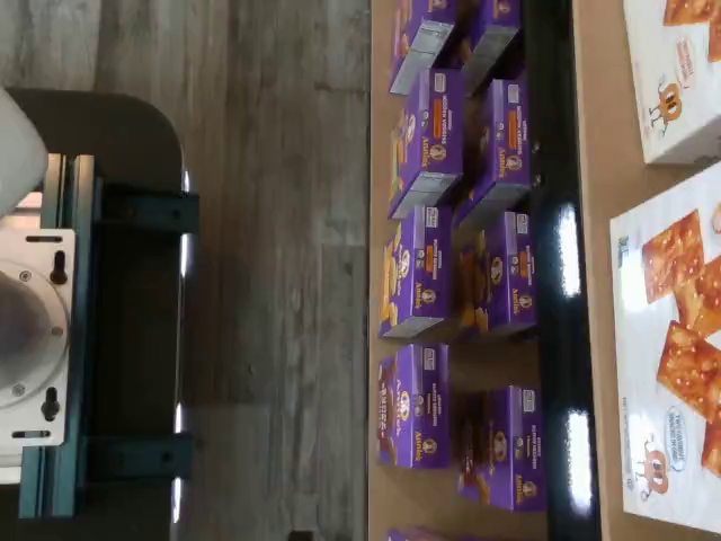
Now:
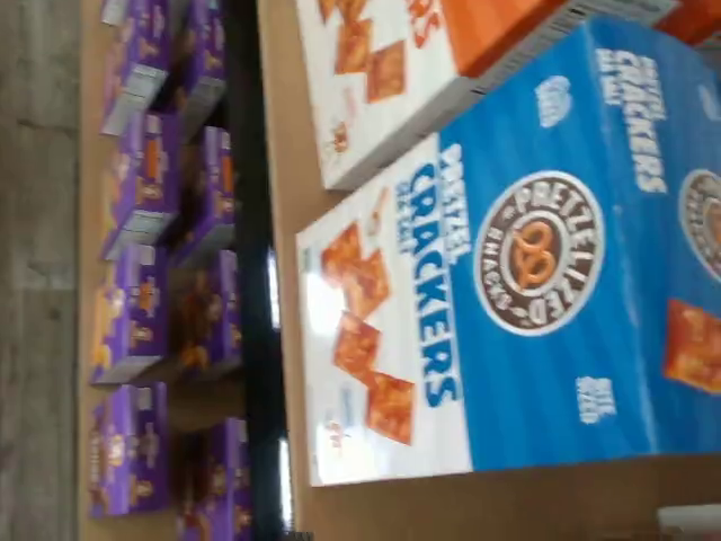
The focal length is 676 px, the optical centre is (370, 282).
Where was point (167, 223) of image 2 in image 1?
[451, 184]
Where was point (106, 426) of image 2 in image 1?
[394, 380]
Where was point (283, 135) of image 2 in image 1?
[596, 102]
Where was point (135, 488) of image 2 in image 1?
[420, 444]
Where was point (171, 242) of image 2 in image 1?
[454, 203]
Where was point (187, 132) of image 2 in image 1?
[471, 84]
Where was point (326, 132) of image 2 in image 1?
[650, 95]
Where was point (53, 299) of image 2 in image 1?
[346, 254]
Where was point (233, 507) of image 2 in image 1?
[514, 476]
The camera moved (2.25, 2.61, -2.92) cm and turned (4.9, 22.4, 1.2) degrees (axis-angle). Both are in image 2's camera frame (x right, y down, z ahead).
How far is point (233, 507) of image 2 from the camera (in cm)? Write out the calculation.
Match in image 1: (514, 476)
Lens distortion: small
With the camera's turn undone = (514, 476) rotated by (-4.9, -22.4, -1.2) degrees = (251, 539)
Shift in y = 539 - 507 = 32 px
Pixels from centre = 539 - 282 = 257 px
Depth = (focal length * move down - pixels from centre * move ahead) / shift = (676 * 2.61 - 257 * (-2.92)) / 32 = (1764.36 - (-750.44)) / 32 = 2514.8 / 32 = 78.6 cm
